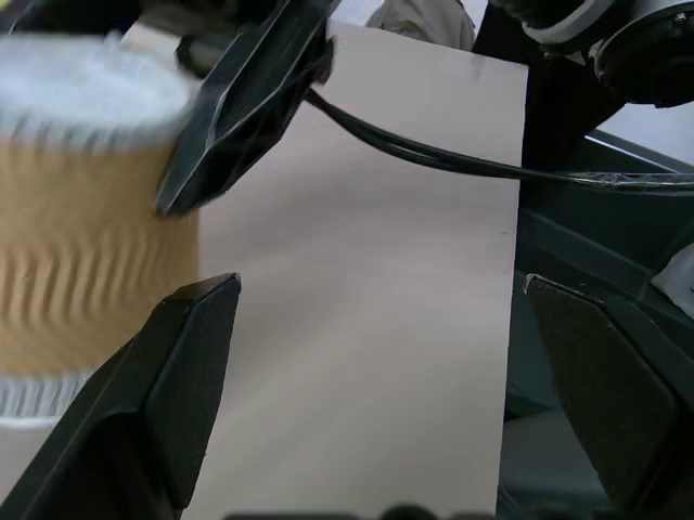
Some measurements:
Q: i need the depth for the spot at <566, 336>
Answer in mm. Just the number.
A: 86
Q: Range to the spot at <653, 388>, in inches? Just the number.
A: 2.5
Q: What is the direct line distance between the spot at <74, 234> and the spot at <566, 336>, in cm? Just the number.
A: 10.4
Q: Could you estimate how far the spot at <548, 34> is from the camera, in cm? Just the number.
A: 23.3
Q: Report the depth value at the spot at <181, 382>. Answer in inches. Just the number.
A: 2.6
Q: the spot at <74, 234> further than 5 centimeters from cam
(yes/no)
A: yes
